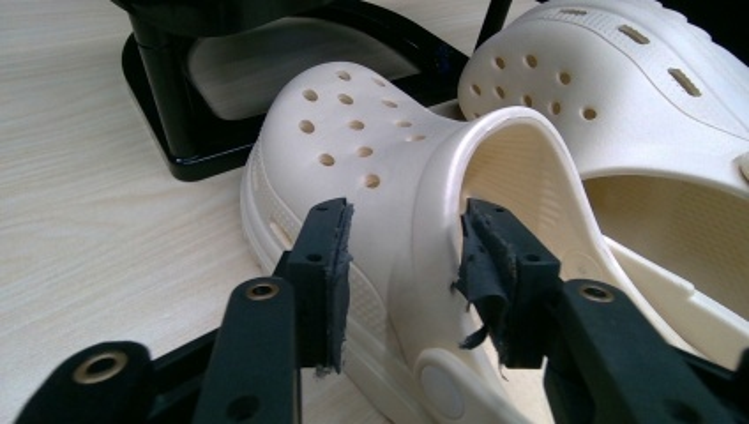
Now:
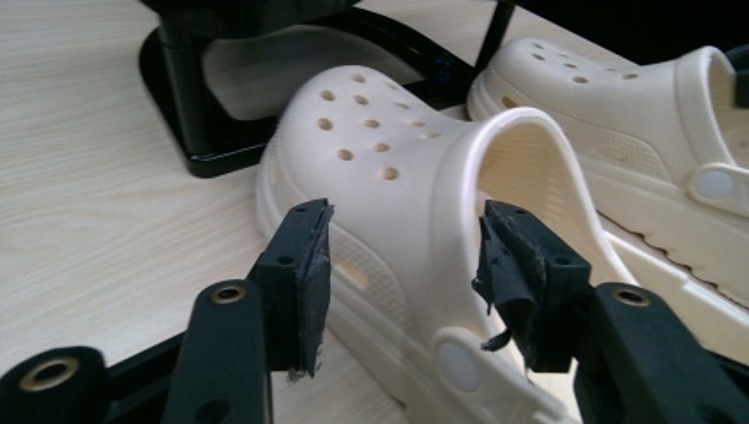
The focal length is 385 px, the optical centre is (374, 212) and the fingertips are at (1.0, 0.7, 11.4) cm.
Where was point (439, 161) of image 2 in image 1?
[423, 165]
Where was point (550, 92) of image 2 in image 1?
[545, 88]
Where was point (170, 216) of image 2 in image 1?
[153, 222]
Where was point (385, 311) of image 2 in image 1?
[370, 328]
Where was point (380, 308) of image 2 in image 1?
[364, 324]
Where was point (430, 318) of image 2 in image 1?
[412, 336]
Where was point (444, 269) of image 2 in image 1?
[424, 277]
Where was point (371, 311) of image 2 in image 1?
[357, 328]
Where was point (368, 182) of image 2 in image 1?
[350, 189]
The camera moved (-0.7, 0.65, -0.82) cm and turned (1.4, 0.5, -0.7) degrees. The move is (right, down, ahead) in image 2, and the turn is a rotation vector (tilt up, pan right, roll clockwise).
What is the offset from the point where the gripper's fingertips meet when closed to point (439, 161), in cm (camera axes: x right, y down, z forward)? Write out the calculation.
Match in image 1: (423, 165)
Lens distortion: small
With the camera's turn undone = (423, 165) rotated by (-1.4, -0.5, 0.7) degrees = (420, 175)
Disparity in x = 420 - 439 = -19 px
Pixels from centre = 420 - 374 = 46 px
Depth = (focal length * move right - pixels from centre * move ahead) / disparity = (385 * (-0.7) - 46 * (-0.82)) / (-19) = (-269.5 - (-37.72)) / (-19) = -231.78 / (-19) = 12.2 cm
Right of the camera = (x - centre x) * depth / focal length = (439 - 374) * 12.2 / 385 = 2.1 cm
Down from the camera = (y - centre y) * depth / focal length = (161 - 212) * 12.2 / 385 = -1.6 cm
Offset = (right, down, depth) - fingertips = (2.1, -1.6, 12.2) - (1.0, 0.7, 11.4) = (1.1, -2.3, 0.8) cm
Between the fingers? no
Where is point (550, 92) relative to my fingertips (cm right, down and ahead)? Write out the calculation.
Match in image 1: (545, 88)
Lens distortion: small
With the camera's turn undone = (545, 88) rotated by (-1.4, -0.5, 0.7) degrees = (541, 101)
Disparity in x = 541 - 550 = -9 px, too small to triangulate
Estimated depth ~ 25.5 cm
Right of the camera = (x - centre x) * depth / focal length = (550 - 374) * 25.5 / 385 = 11.7 cm
Down from the camera = (y - centre y) * depth / focal length = (92 - 212) * 25.5 / 385 = -7.9 cm
Offset = (right, down, depth) - fingertips = (11.7, -7.9, 25.5) - (1.0, 0.7, 11.4) = (10.7, -8.6, 14.1) cm
Between the fingers? no
